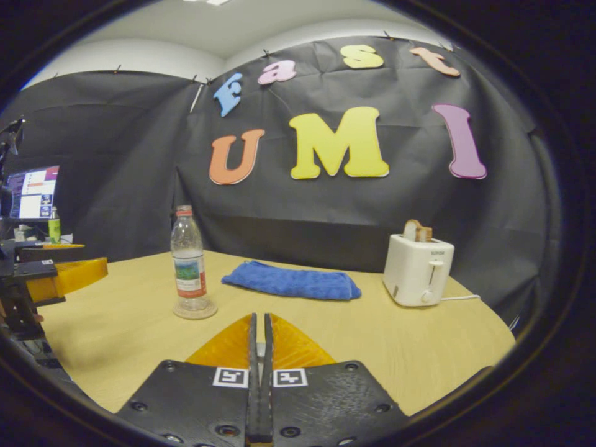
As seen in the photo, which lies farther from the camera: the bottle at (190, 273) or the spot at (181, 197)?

the spot at (181, 197)

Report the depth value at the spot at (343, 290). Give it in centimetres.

45.7 centimetres

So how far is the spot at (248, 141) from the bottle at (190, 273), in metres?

0.862 metres

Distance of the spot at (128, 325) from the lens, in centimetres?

21.3 centimetres

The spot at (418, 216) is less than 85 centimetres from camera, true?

yes

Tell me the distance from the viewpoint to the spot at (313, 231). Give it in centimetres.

78.8 centimetres

